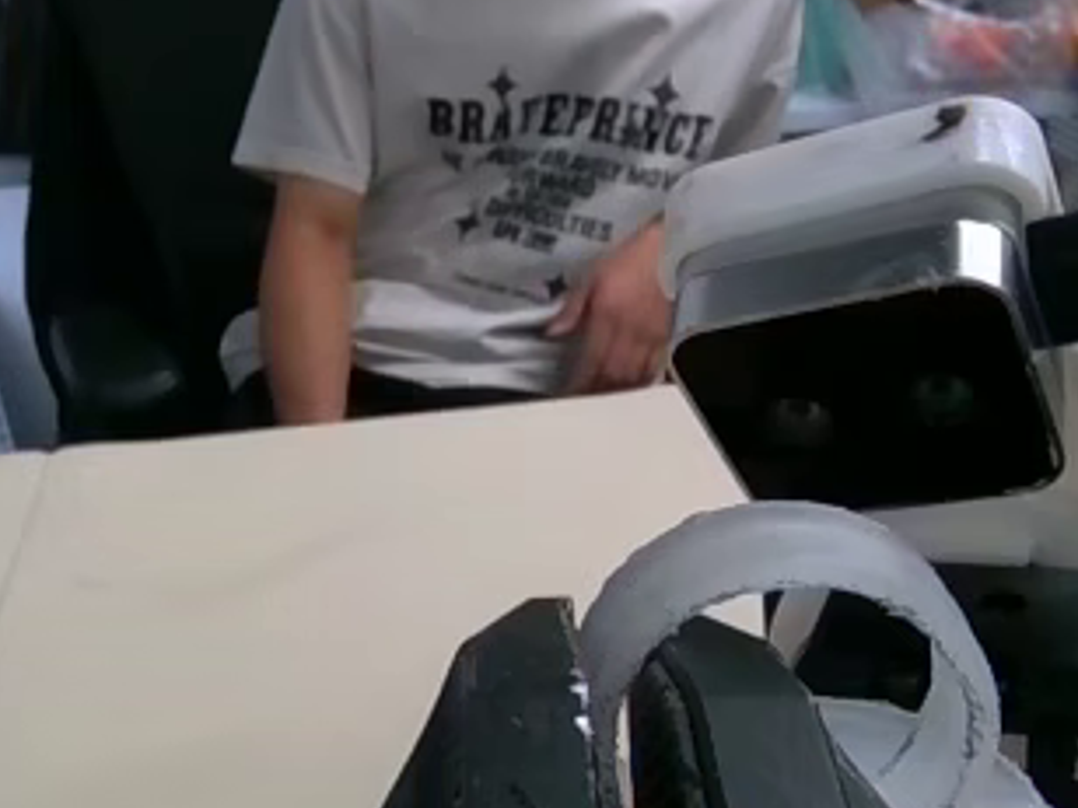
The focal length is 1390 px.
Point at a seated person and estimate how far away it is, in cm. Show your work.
Position in the image: (519, 54)
Edge pixels: (260, 62), (796, 62)
Size in pixels = 796 - 260 = 536 px
True size ~ 45.9 cm
Distance = focal length * true size / size in pixels = 1390 * 45.9 / 536 = 119.0 cm
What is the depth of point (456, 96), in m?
1.109
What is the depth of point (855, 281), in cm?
15.0
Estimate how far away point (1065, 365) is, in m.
0.170
